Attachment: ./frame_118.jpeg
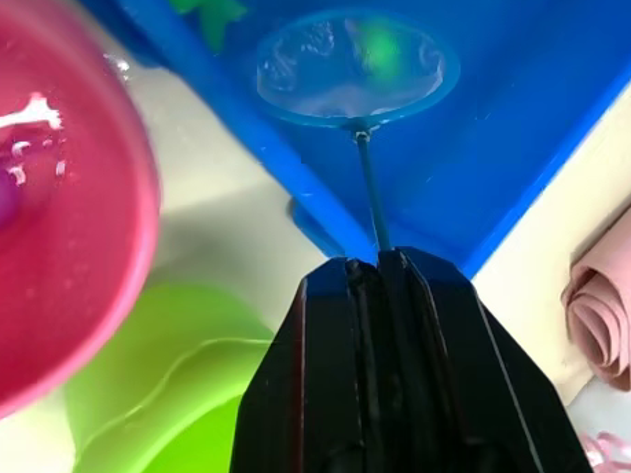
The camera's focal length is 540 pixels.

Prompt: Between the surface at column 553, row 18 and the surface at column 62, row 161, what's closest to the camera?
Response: surface at column 62, row 161

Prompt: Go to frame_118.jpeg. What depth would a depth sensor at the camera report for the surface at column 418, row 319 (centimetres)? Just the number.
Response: 7.2

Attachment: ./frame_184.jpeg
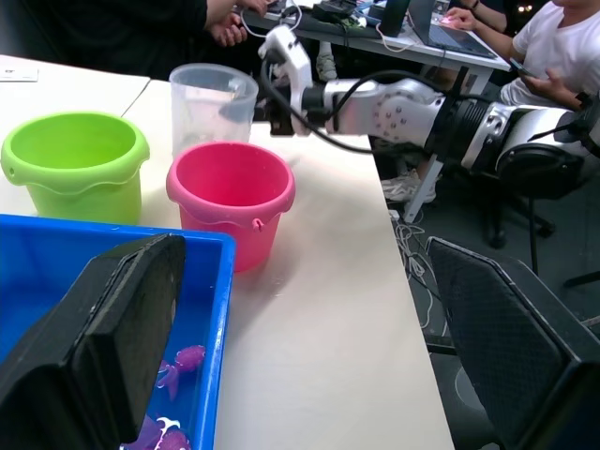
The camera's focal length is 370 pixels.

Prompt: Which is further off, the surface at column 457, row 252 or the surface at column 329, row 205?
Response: surface at column 329, row 205

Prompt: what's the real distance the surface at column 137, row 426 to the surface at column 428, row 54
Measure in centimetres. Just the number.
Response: 114.4

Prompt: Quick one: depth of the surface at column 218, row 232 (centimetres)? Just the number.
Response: 27.6

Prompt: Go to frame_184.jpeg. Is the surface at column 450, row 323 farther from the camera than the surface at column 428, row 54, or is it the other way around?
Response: surface at column 428, row 54

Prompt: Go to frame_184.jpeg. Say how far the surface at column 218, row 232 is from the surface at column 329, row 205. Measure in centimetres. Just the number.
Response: 20.6

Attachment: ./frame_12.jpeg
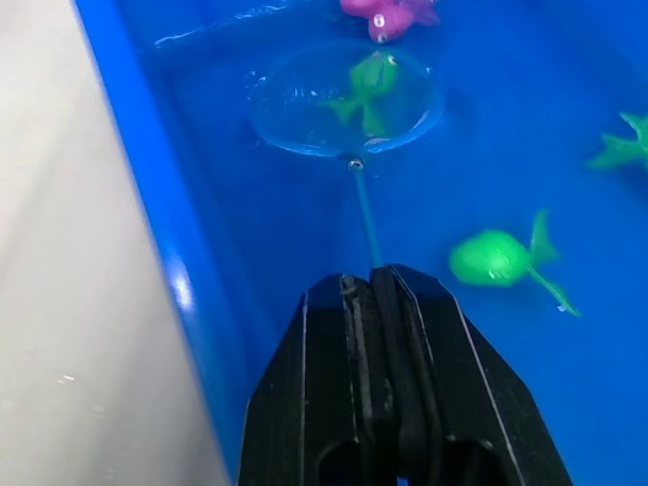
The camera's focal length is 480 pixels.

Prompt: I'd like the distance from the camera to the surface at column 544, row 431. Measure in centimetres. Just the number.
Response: 5.8

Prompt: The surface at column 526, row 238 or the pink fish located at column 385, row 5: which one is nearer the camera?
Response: surface at column 526, row 238

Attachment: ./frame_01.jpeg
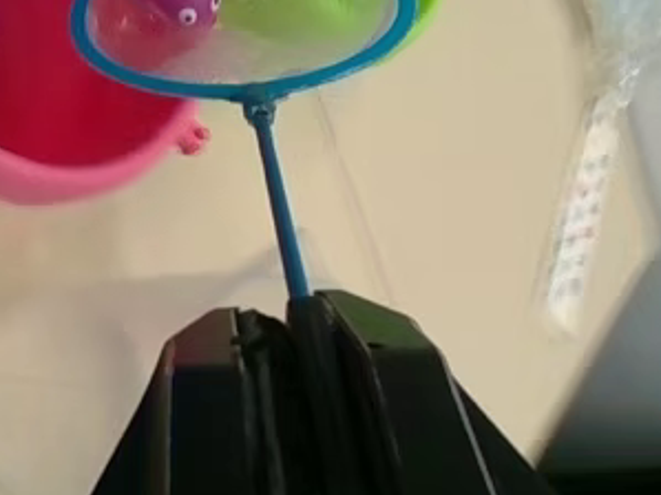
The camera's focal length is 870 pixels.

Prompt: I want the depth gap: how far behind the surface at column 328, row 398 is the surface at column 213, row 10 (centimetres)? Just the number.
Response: 12.9

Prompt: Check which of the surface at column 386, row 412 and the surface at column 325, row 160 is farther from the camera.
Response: surface at column 325, row 160

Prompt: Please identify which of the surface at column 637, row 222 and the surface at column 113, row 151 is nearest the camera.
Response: surface at column 113, row 151

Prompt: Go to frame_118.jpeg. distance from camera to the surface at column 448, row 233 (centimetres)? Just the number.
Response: 24.3

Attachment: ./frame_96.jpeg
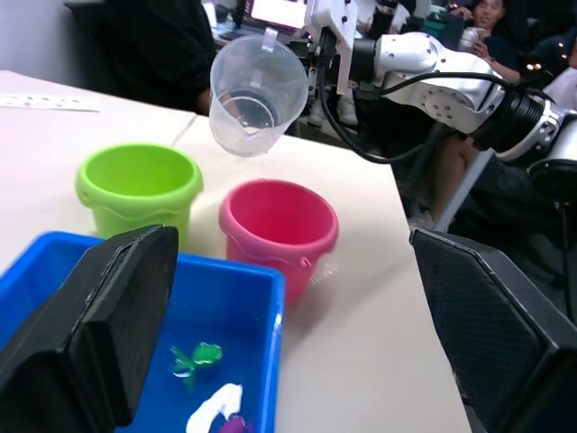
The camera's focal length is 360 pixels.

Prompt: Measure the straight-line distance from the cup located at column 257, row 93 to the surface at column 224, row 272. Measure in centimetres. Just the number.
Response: 18.4

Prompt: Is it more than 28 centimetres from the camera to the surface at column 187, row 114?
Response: yes

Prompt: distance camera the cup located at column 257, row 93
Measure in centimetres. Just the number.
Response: 34.9

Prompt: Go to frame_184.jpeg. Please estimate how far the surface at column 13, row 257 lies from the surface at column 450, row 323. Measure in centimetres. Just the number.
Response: 31.1

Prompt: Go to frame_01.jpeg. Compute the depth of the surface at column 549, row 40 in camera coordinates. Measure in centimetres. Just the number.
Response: 63.3

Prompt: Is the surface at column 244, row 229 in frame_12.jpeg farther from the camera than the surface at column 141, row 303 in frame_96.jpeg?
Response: yes

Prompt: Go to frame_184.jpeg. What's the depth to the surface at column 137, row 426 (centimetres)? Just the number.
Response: 6.4

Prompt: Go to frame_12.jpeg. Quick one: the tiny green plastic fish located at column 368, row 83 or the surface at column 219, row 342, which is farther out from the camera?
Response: tiny green plastic fish located at column 368, row 83

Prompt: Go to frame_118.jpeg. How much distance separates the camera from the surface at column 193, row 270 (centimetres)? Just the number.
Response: 23.2

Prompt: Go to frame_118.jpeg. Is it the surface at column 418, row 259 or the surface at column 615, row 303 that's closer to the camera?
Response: surface at column 418, row 259

